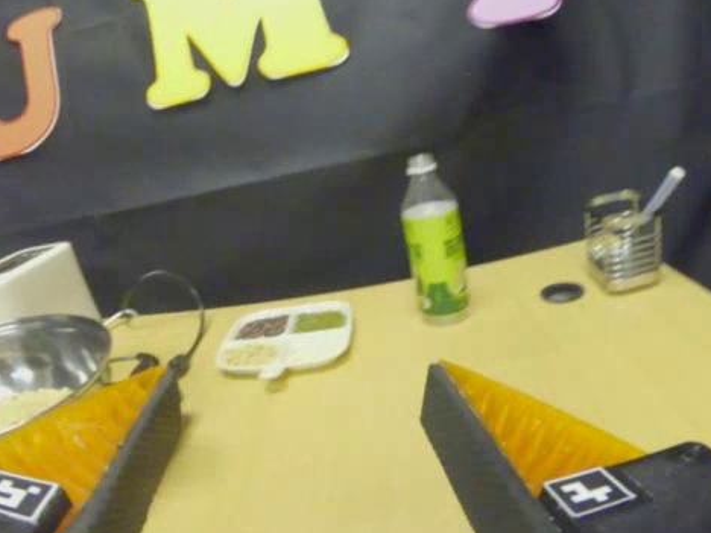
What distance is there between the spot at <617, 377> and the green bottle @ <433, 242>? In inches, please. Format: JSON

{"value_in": 10.2}

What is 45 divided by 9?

It's 5

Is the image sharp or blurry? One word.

Blurry

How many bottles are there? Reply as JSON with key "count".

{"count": 1}

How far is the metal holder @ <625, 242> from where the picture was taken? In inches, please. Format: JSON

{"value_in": 19.6}

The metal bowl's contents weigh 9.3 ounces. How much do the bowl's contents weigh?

9.3 ounces

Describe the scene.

A light wood-coloured table holds a bottle with a green label, a white divided tray of small foods, a metal bowl and a metal holder. Behind it is a dark backdrop with colourful cut-out letters. Two orange and black gripper fingers reach in from the bottom.

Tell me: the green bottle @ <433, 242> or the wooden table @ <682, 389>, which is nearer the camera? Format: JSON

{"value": "wooden table"}

